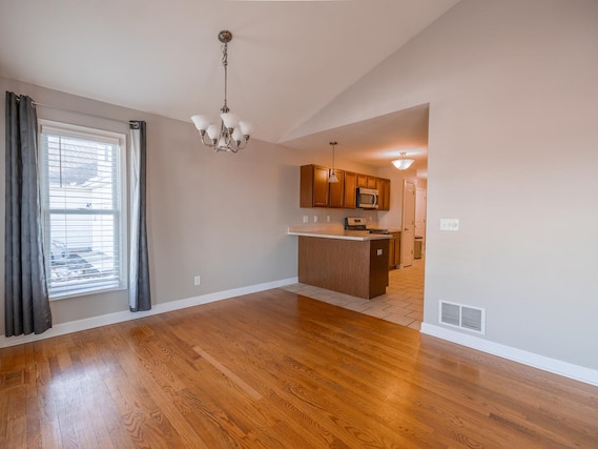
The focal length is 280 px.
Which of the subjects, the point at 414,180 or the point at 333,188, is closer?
the point at 333,188

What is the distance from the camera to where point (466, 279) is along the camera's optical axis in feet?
9.54

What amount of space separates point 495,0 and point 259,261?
4159 millimetres

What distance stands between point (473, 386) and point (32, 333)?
397 centimetres

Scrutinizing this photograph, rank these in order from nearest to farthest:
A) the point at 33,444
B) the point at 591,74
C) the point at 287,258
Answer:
the point at 33,444 < the point at 591,74 < the point at 287,258

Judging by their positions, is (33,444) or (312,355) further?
(312,355)

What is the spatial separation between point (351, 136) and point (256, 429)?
386 centimetres

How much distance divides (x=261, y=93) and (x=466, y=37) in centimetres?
222

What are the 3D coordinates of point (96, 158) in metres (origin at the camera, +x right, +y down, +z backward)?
(-2.26, -0.74, -3.05)

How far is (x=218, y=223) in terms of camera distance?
4.10m

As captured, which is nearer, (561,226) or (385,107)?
(561,226)

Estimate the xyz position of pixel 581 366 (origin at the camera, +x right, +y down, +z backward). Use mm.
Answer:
(2241, 1128, -2361)

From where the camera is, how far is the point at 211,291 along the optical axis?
4.08 m

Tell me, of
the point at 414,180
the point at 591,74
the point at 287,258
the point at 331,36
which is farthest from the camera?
the point at 414,180

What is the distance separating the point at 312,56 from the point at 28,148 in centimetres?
294

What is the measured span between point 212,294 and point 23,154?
8.63 feet

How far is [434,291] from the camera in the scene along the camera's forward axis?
3109mm

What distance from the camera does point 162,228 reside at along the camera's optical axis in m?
3.52

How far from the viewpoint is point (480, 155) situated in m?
2.80

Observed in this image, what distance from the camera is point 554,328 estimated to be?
8.11ft

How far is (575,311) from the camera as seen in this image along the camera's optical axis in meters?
2.39

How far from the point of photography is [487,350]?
2.77 meters

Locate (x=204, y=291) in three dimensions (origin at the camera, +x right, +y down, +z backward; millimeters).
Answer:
(-1357, 959, -3994)
